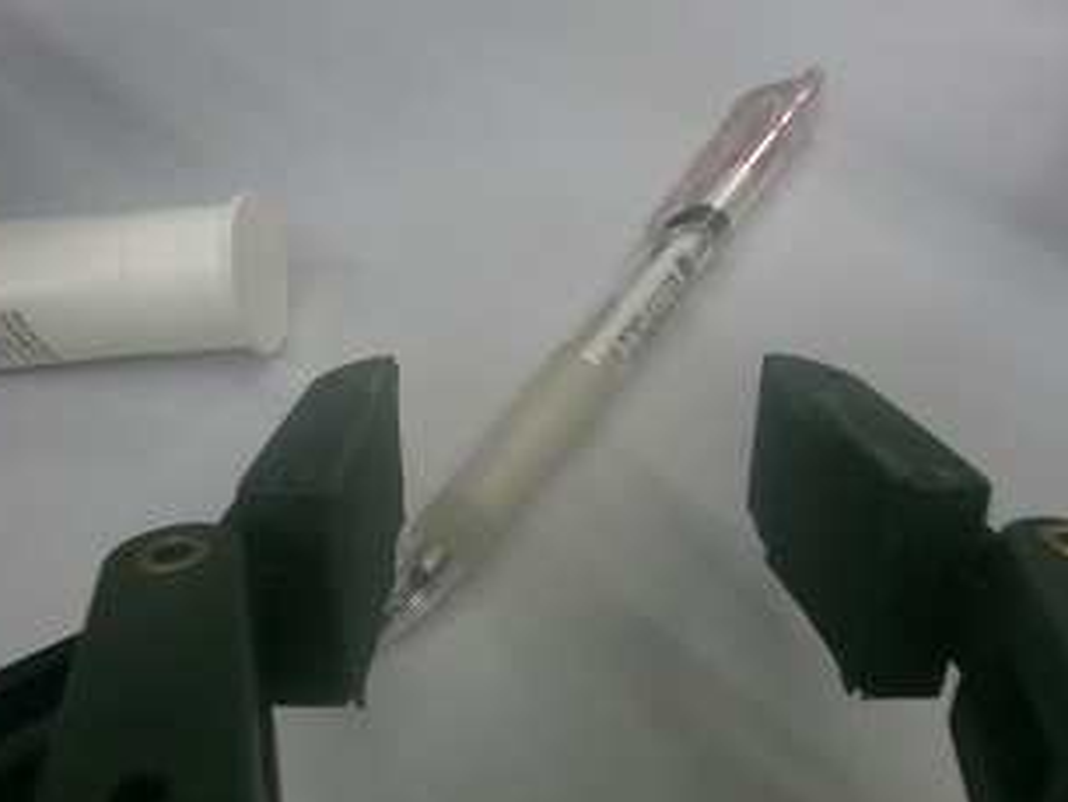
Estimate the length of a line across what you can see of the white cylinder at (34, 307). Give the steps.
True size ≈ 2.3 cm
Opposite edges: (29, 222), (38, 362)
Size in the image = √((38 - 29)² + (362 - 222)²) = 140 px
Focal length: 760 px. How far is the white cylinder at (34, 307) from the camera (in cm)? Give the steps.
Depth = focal length · true size / size in the image = 760 · 2.3 / 140 = 12.5 cm
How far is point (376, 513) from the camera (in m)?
0.08
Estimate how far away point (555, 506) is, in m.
0.12
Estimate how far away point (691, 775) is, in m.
0.10
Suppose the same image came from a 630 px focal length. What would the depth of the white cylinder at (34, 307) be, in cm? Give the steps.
Depth = focal length · true size / size in the image = 630 · 2.3 / 140 = 10.3 cm
